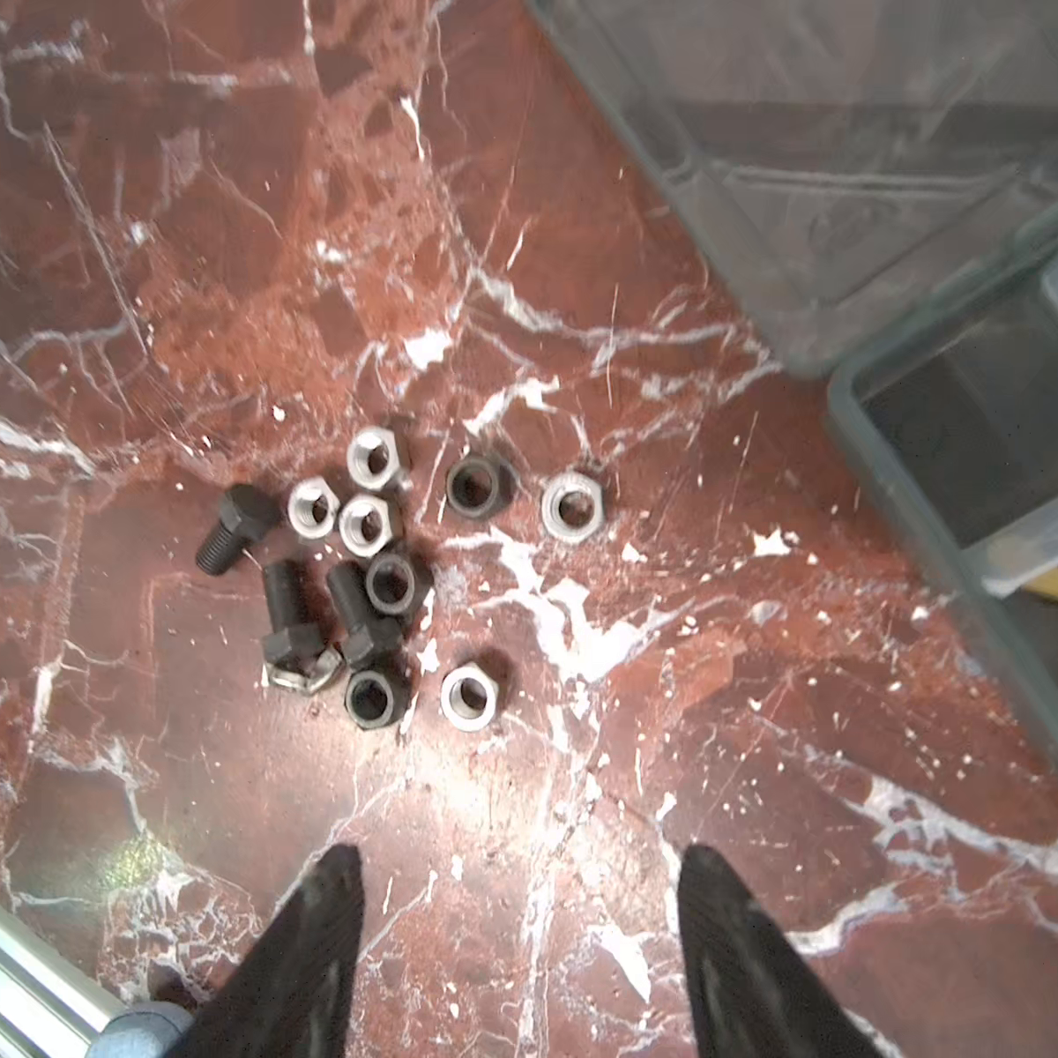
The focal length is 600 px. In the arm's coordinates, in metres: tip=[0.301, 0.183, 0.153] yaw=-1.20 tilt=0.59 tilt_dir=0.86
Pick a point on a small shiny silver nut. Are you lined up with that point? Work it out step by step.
Small shiny silver nut: pixel (467, 689)
Going straight down, the gripper lands at: (621, 688)
Gap right in the picture: about -0.063 m
Gap up in the picture: about -0.003 m
Picture right, in the arm's axes = (cos(yaw), sin(yaw)) = (cos(-1.20), sin(-1.20)) = (0.362, -0.932)
Picture up, in the arm's axes = (-sin(yaw), cos(yaw)) = (0.932, 0.362)
Move = gap right * picture right + gap up * picture up = -0.063 * (0.362, -0.932) + (-0.003) * (0.932, 0.362) = (-0.026, 0.058) m
Target = tip + move = (0.301, 0.183) + (-0.026, 0.058) = (0.275, 0.241) m
Length of the move = sqrt((-0.026)^2 + 0.058^2) = 0.064 m
Lined up (within 0.02 m)? 0.064 >= 0.02, so no
